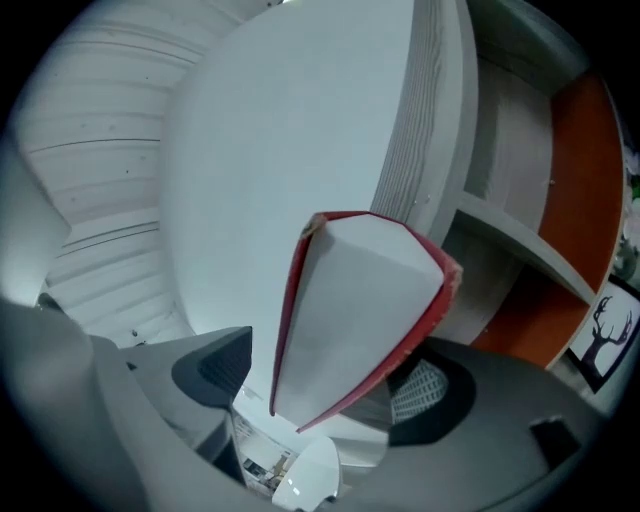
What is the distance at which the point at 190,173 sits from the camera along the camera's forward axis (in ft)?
1.345

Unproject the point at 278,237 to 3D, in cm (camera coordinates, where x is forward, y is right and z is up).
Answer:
(30.8, -8.5, 3.5)

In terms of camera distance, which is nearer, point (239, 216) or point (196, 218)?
point (239, 216)

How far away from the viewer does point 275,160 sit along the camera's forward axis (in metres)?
0.262

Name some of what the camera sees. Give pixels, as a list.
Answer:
- book (350,310)

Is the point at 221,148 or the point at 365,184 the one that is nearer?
the point at 365,184

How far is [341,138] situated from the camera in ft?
0.669

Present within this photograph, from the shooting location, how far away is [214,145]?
1.065 ft

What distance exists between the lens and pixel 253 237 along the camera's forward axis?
1.120 feet

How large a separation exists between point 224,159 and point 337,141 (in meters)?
0.305

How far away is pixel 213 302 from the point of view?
565mm

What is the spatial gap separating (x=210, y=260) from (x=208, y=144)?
382 mm

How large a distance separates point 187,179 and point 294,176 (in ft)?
1.645

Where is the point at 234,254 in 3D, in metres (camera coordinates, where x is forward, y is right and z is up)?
(0.394, -0.239, -0.001)

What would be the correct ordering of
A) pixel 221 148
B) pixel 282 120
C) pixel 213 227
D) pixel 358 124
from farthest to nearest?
pixel 213 227 → pixel 221 148 → pixel 282 120 → pixel 358 124

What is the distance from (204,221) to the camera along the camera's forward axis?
429 mm

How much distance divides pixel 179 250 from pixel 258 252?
2.093ft

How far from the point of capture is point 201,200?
0.409 metres
